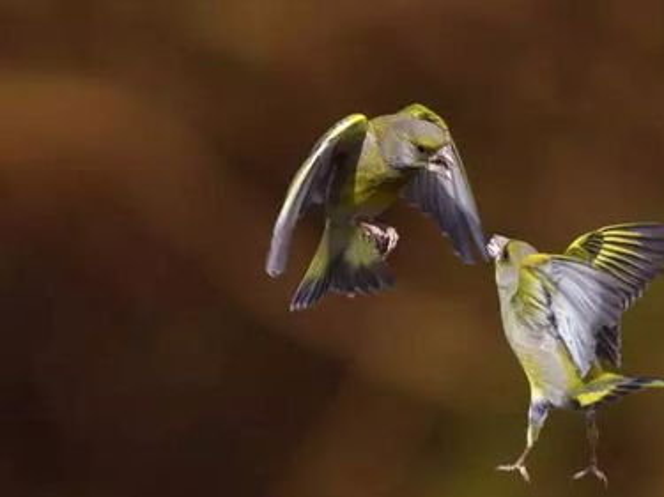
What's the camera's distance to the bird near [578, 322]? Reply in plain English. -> The photo places the bird near [578, 322] at a depth of 87.3 cm.
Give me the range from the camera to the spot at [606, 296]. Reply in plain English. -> In this image, the depth of the spot at [606, 296] is roughly 86.3 cm.
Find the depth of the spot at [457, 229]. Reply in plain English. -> The distance from the camera to the spot at [457, 229] comes out to 86.9 cm.
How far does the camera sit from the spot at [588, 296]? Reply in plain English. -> The distance between the lens and the spot at [588, 296] is 86.6 cm.
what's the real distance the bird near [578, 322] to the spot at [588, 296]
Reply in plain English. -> The bird near [578, 322] and the spot at [588, 296] sit about 1.4 cm from each other.
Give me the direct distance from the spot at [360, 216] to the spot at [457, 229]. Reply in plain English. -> Taking depth into account, the spot at [360, 216] and the spot at [457, 229] are 4.4 cm apart.
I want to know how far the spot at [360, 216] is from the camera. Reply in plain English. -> The z-distance from the camera to the spot at [360, 216] is 88.6 cm.
